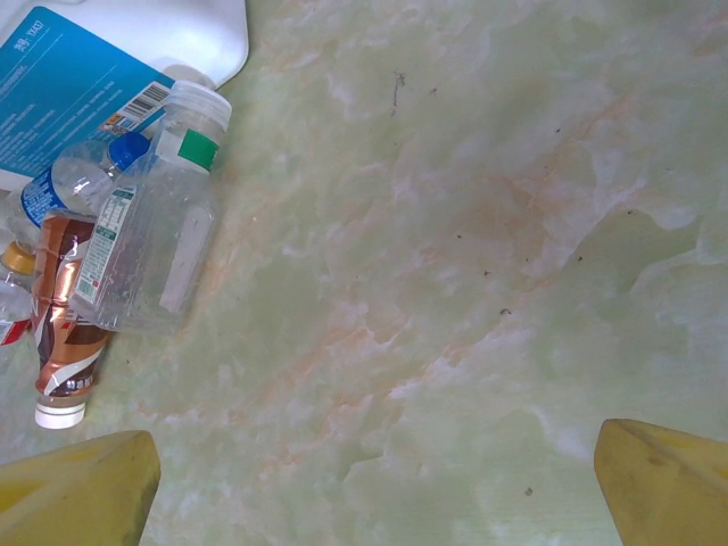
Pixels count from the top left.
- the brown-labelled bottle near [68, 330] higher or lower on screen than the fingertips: Higher.
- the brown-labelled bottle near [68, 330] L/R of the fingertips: Left.
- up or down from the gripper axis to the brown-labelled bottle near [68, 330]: Down.
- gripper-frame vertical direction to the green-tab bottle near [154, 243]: Down.
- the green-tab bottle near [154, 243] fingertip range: 23.2 cm.
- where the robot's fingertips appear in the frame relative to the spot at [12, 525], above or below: Above.
